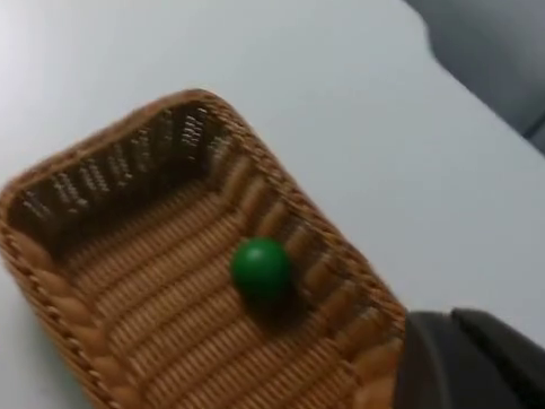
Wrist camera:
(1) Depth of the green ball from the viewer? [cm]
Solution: 50.2 cm
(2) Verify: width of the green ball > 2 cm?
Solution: yes
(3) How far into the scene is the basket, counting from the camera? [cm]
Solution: 53.3 cm
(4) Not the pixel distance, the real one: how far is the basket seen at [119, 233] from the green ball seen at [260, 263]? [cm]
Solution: 11.2 cm
